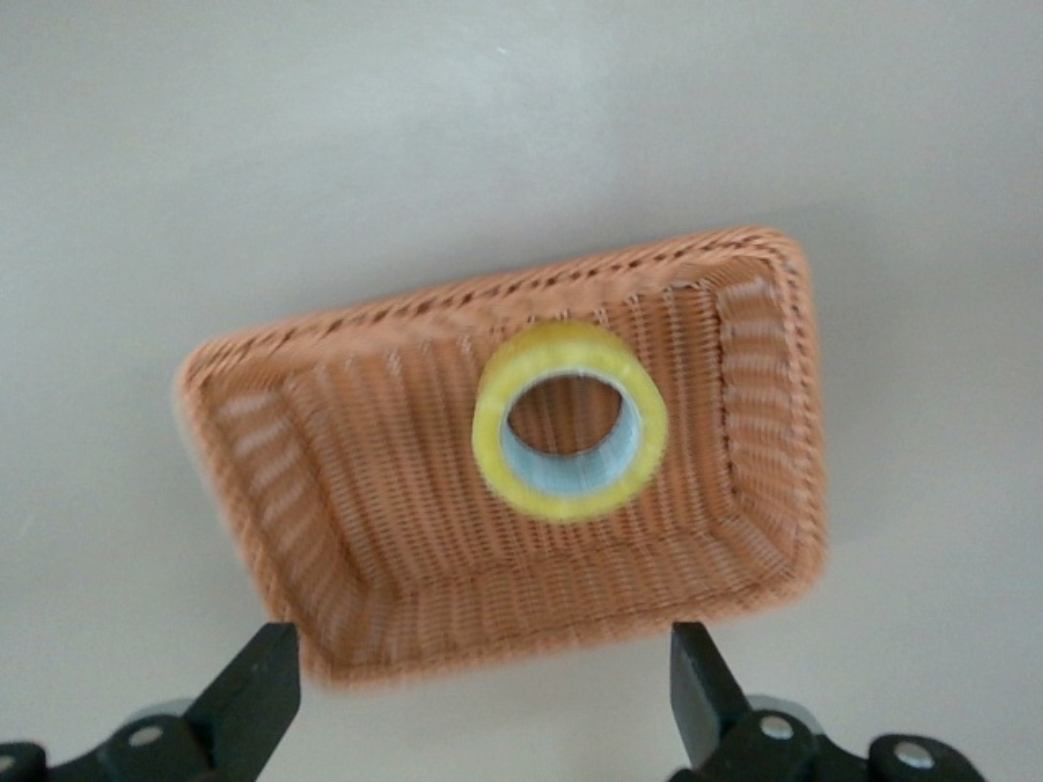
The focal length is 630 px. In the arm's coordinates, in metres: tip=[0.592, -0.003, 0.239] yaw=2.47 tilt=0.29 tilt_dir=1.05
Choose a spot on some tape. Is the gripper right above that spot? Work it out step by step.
Tape: pixel (491, 430)
Where the gripper would land: (490, 374)
Gap right in the picture ~ -0.001 m
Gap up in the picture ~ -0.030 m
Picture right, in the arm's axes = (cos(yaw), sin(yaw)) = (cos(2.47), sin(2.47)) = (-0.783, 0.622)
Picture up, in the arm's axes = (-sin(yaw), cos(yaw)) = (-0.622, -0.783)
Move = gap right * picture right + gap up * picture up = -0.001 * (-0.783, 0.622) + (-0.030) * (-0.622, -0.783) = (0.019, 0.023) m
Target = tip + move = (0.592, -0.003) + (0.019, 0.023) = (0.611, 0.020) m
Distance to move = sqrt(0.019**2 + 0.023**2) = 0.030 m
Lined up (within 0.02 m)? 0.030 >= 0.02, so no
